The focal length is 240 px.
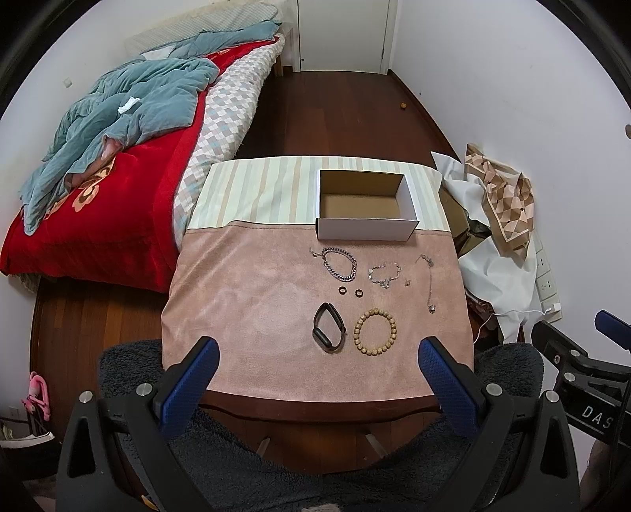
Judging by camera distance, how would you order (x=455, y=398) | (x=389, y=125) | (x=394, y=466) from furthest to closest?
(x=389, y=125) → (x=394, y=466) → (x=455, y=398)

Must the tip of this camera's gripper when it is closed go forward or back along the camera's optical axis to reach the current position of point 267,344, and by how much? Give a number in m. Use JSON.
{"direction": "forward", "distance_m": 0.248}

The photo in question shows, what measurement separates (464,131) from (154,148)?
4.702 feet

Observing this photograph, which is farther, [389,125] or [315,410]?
[389,125]

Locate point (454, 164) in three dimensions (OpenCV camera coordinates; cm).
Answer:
(61.1, -46.1, 88.6)

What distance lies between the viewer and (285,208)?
49.1 cm

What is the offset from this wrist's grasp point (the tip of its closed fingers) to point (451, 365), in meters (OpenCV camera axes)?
(0.056, 0.005, -0.048)

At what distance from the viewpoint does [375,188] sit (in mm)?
489

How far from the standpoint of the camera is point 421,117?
143.7cm

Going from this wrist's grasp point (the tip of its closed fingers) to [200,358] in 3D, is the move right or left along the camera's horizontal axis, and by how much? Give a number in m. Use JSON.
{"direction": "left", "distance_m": 0.051}

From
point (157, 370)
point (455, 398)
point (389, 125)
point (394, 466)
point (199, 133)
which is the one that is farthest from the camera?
point (389, 125)

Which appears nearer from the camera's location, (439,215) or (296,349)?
(296,349)

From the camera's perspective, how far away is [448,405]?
7.6cm

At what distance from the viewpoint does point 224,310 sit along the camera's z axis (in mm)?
401

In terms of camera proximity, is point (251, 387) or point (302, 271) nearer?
point (251, 387)

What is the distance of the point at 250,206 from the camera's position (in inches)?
18.84

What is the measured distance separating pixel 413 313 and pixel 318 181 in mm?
295

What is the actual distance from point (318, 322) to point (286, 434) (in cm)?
57.5

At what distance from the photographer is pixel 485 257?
2.484 ft

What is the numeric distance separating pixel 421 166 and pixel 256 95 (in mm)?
731

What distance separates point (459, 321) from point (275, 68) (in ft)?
7.966

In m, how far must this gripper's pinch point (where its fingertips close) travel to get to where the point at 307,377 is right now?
0.265

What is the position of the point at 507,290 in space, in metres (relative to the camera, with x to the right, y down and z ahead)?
(0.683, 0.083, 0.668)

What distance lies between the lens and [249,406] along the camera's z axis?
332 millimetres

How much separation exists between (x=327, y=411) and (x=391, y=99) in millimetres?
2077

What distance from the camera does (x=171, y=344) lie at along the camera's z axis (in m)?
0.367

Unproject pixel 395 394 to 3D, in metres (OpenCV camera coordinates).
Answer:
(0.128, 0.207, 0.342)
